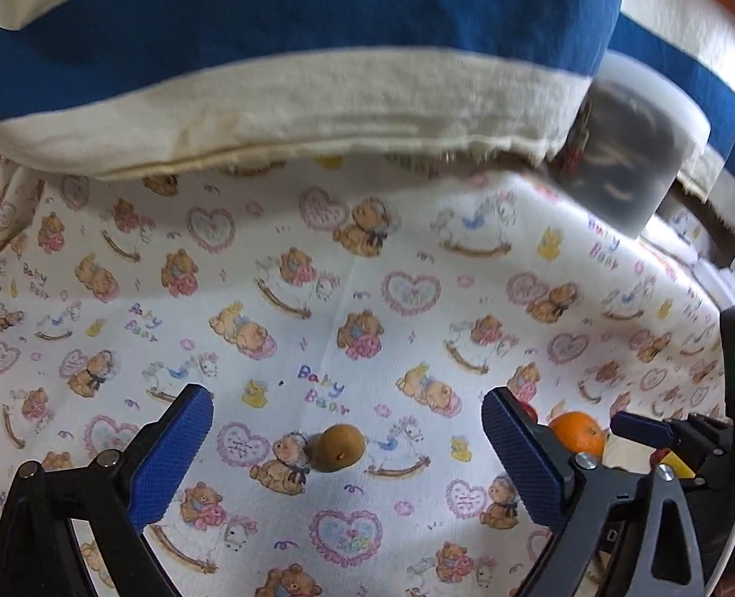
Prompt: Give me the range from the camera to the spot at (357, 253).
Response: Approx. 19cm

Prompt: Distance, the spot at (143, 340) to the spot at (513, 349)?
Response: Approx. 25cm

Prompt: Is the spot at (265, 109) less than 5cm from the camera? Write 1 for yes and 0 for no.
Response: 0

